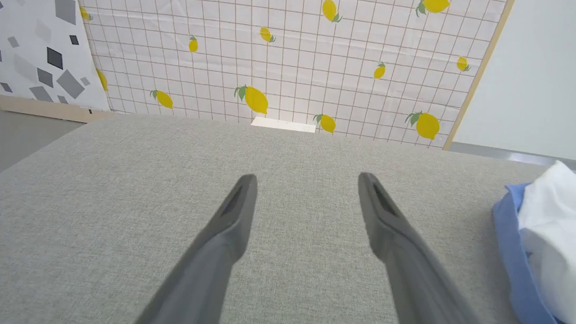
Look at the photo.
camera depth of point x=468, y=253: 21.0 cm
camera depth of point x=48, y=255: 19.0 cm
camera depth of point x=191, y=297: 6.1 cm
